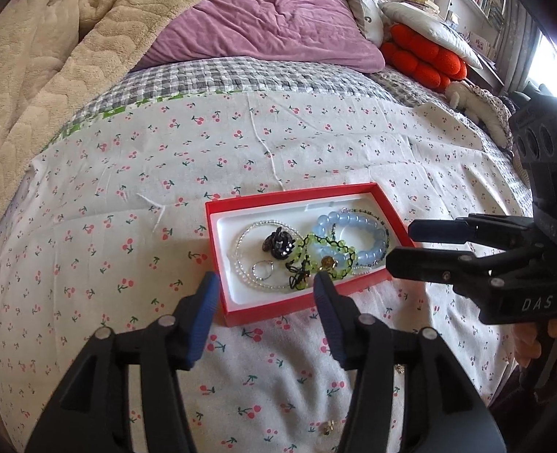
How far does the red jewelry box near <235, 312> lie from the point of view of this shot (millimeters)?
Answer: Somewhere near 135 mm.
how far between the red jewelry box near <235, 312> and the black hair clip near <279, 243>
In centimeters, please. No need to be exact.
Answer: 6 cm or so.
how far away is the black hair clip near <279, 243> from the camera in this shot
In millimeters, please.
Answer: Around 173 mm.
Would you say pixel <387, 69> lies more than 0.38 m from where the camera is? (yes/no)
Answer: yes
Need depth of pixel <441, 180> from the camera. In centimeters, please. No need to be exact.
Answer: 34 cm from the camera.
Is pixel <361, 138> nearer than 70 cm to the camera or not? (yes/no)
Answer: yes
